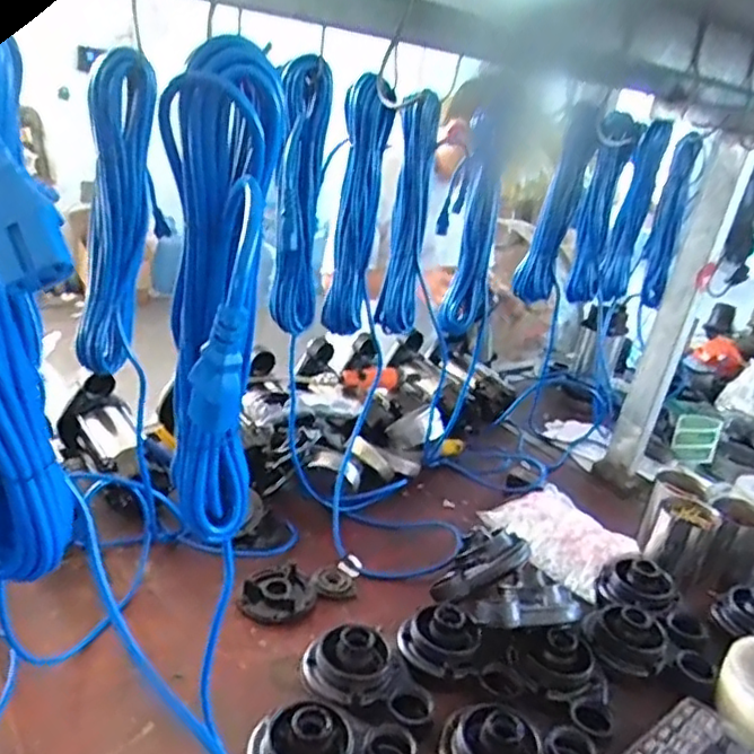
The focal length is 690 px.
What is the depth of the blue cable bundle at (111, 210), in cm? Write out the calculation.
Edge pixels: (124, 47), (109, 373)
True size ~ 35.1 cm
Size in the image = sqrt((124 - 109)**2 + (373 - 47)**2) = 326 px
Distance = focal length * true size / size in the image = 690 * 35.1 / 326 = 74.3 cm
